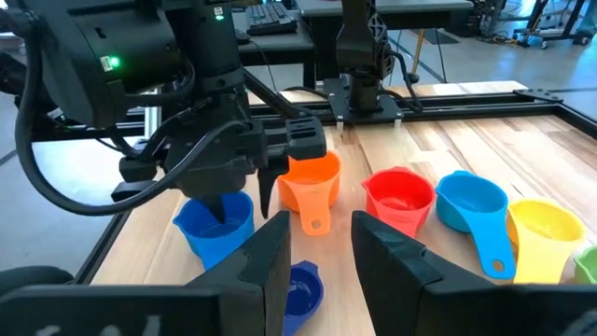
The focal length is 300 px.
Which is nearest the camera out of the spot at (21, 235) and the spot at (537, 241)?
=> spot at (537, 241)
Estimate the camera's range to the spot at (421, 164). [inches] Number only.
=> 18
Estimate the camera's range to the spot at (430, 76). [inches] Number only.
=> 112
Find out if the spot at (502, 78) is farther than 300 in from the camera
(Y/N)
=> N.
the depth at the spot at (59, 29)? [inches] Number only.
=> 6
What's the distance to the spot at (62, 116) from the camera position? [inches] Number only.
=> 22
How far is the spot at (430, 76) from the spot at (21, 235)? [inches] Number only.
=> 125
